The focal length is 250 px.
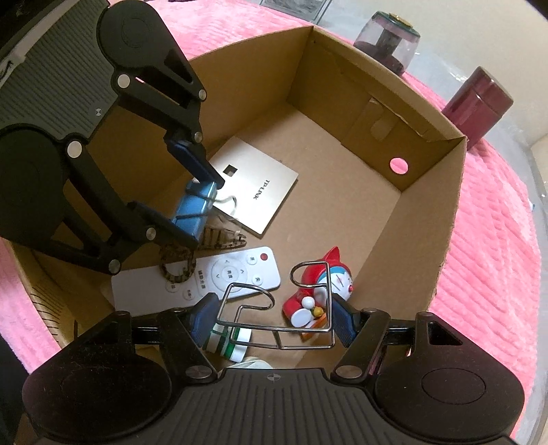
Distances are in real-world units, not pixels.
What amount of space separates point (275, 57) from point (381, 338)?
26.7cm

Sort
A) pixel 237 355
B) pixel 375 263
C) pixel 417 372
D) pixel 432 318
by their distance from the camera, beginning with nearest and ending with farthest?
pixel 417 372
pixel 432 318
pixel 237 355
pixel 375 263

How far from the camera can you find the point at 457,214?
326mm

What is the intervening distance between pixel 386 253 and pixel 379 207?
0.090 meters

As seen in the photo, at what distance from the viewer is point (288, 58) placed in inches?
9.43

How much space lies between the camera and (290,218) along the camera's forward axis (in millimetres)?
259

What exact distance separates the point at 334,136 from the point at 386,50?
29.4 centimetres

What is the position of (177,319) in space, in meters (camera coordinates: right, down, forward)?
(-0.035, 0.031, 0.086)

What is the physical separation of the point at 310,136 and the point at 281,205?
0.374 feet

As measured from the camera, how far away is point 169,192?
0.781ft

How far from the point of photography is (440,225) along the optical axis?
154 mm

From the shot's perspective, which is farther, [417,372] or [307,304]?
[307,304]

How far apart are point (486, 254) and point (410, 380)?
41.0cm

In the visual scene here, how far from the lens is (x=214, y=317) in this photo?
0.410 ft

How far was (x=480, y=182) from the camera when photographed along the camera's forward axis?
38.9cm

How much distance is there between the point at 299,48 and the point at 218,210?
209mm

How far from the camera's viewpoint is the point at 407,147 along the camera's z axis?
258 millimetres

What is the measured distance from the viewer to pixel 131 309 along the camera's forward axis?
178 millimetres

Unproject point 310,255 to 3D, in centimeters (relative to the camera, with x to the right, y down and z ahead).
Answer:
(3.7, 2.0, 24.9)

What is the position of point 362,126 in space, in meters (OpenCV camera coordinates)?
(0.110, -0.132, 0.278)

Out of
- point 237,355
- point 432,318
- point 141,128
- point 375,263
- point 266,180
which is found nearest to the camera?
point 432,318

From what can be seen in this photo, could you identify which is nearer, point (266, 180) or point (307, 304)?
point (307, 304)

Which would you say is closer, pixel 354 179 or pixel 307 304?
pixel 307 304
